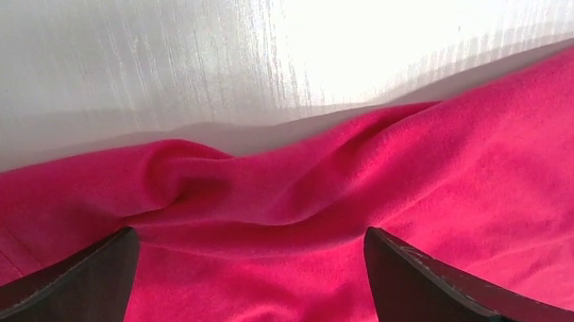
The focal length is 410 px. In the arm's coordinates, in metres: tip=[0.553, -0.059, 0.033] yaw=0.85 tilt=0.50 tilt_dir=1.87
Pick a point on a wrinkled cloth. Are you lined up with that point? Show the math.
Wrinkled cloth: at (262, 277)
Spot straight below the gripper: (237, 238)
Offset right in the picture ≈ 0.011 m
Offset up in the picture ≈ -0.023 m
Picture right, in the arm's axes = (cos(yaw), sin(yaw)) = (cos(0.85), sin(0.85)) = (0.660, 0.751)
Picture up, in the arm's axes = (-sin(yaw), cos(yaw)) = (-0.751, 0.660)
Move = offset right × picture right + offset up × picture up = 0.011 × (0.660, 0.751) + (-0.023) × (-0.751, 0.660) = (0.025, -0.007) m
Goal = tip + move = (0.553, -0.059) + (0.025, -0.007) = (0.578, -0.066) m
Distance to move = √(0.025² + (-0.007)²) = 0.026 m
Lined up (within 0.02 m)? 0.026 ≥ 0.02, so no
